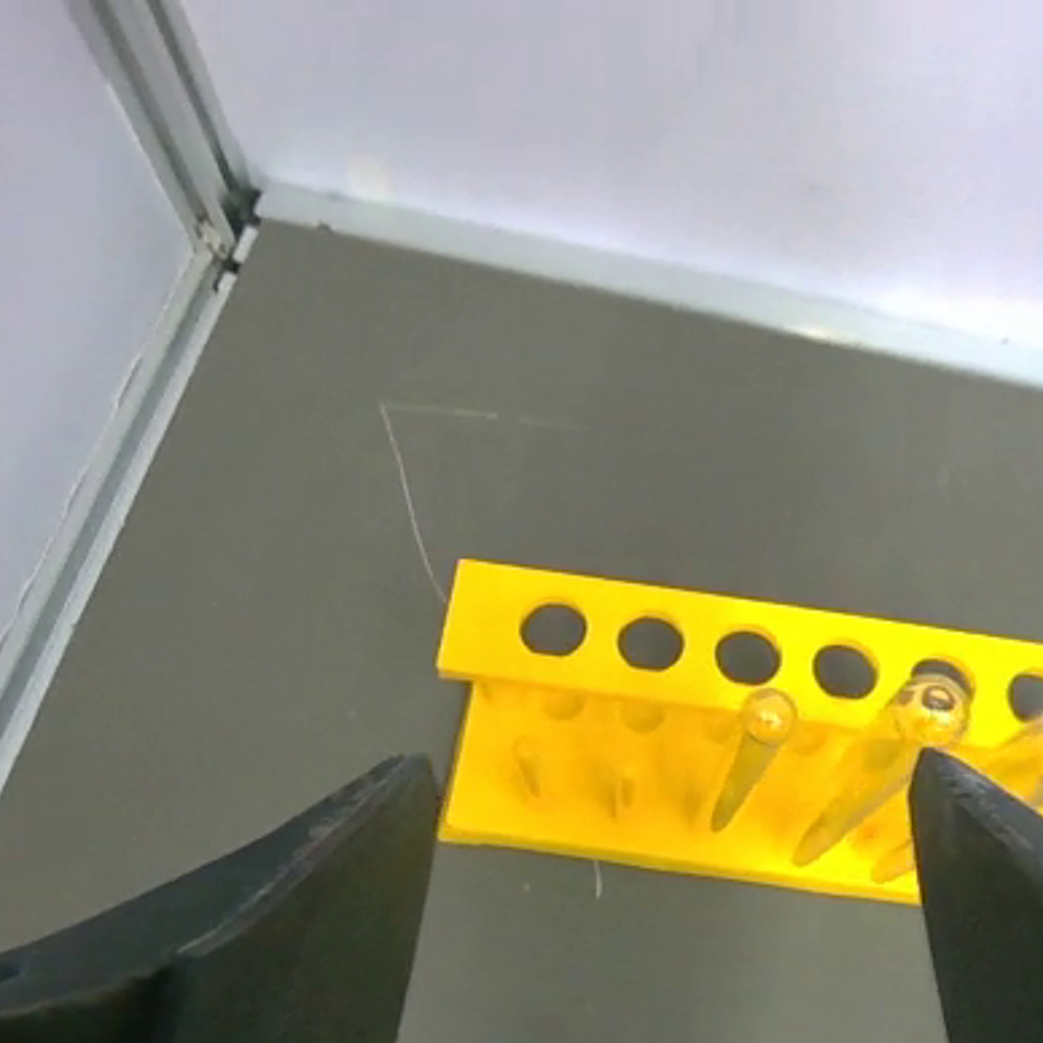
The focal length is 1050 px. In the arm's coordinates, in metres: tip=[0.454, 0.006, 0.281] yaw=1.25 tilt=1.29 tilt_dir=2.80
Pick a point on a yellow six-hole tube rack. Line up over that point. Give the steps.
Yellow six-hole tube rack: at (608, 724)
Spot straight below the gripper: (625, 984)
Error right in the picture ≈ -0.009 m
Error up in the picture ≈ 0.093 m
Picture right, in the arm's axes = (cos(yaw), sin(yaw)) = (cos(1.25), sin(1.25)) = (0.315, 0.949)
Picture up, in the arm's axes = (-sin(yaw), cos(yaw)) = (-0.949, 0.315)
Move = error right × picture right + error up × picture up = -0.009 × (0.315, 0.949) + 0.093 × (-0.949, 0.315) = (-0.091, 0.021) m
Goal = tip + move = (0.454, 0.006) + (-0.091, 0.021) = (0.363, 0.027) m
Distance to move = √((-0.091)² + 0.021²) = 0.093 m
Lined up already (within 0.02 m)? 0.093 ≥ 0.02, so no
